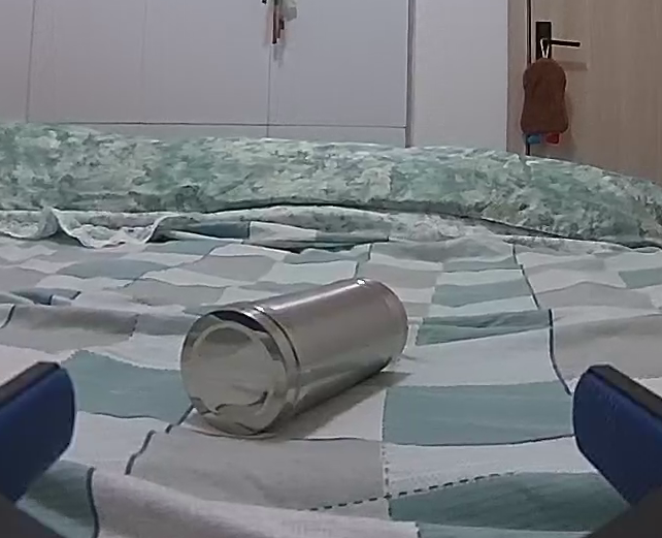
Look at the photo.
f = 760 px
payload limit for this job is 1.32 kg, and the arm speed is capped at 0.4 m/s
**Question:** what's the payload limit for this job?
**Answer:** it's 1.32 kg

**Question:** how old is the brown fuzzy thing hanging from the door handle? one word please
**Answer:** unknown

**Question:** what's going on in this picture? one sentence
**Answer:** a silver metal cylinder lies on its side on a checkered green, white and grey cloth between two blue gripper fingers, with white cabinet doors and a wooden door in the background.

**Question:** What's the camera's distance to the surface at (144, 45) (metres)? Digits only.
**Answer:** 2.40

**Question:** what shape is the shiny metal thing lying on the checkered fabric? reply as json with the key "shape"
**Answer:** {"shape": "cylinder"}

